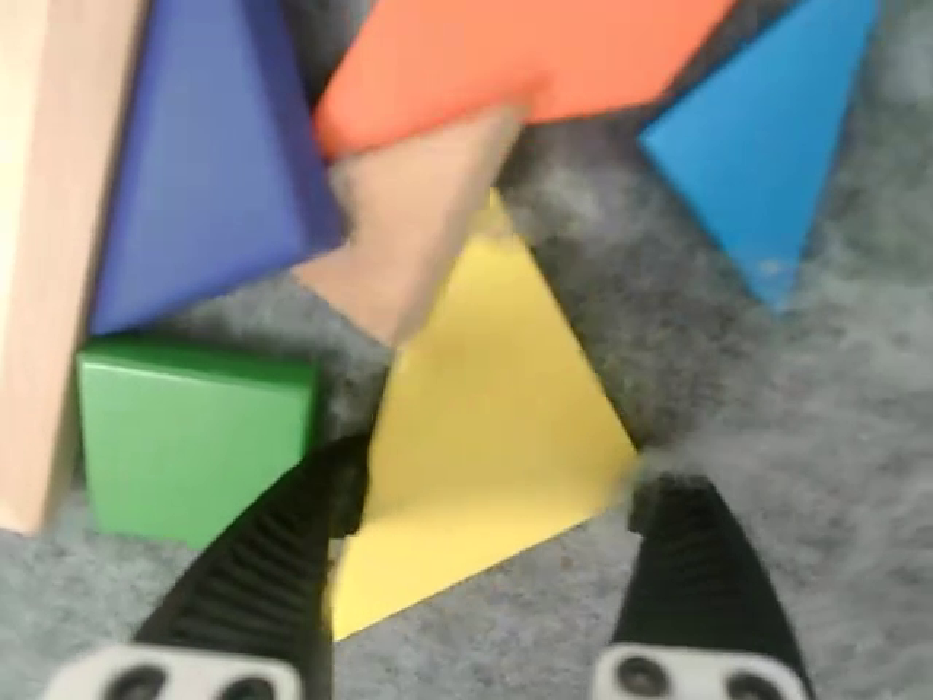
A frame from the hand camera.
From the green square at column 191, row 439 to the yellow triangle at column 489, row 423 it is 0.049 meters.
The true width of the green square is 0.035 meters.
